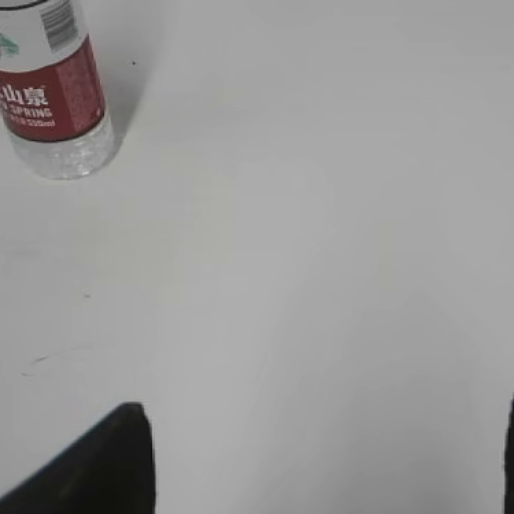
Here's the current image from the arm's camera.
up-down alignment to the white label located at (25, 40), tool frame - 52 mm up
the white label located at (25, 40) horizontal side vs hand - Left
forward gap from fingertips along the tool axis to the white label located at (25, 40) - 279 mm
